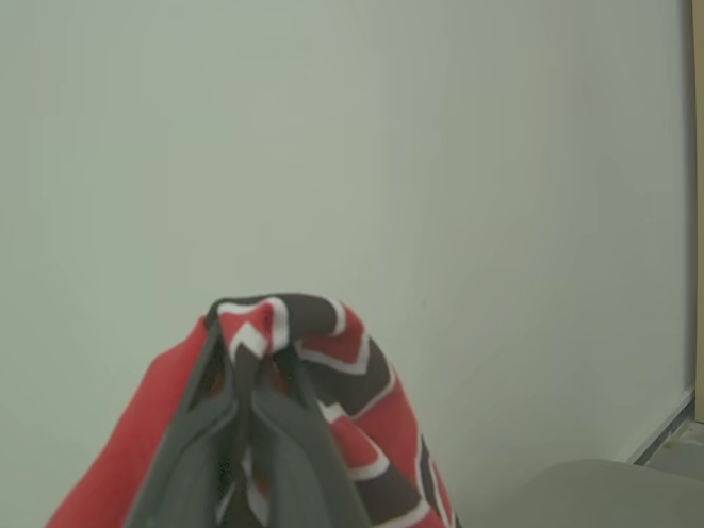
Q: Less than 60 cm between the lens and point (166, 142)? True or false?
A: True
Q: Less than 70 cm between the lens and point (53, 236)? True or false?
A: True
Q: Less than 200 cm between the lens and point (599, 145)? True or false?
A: True
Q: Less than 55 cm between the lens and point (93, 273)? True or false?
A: True
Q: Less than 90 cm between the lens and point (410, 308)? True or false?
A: True
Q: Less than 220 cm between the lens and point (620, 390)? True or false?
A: True
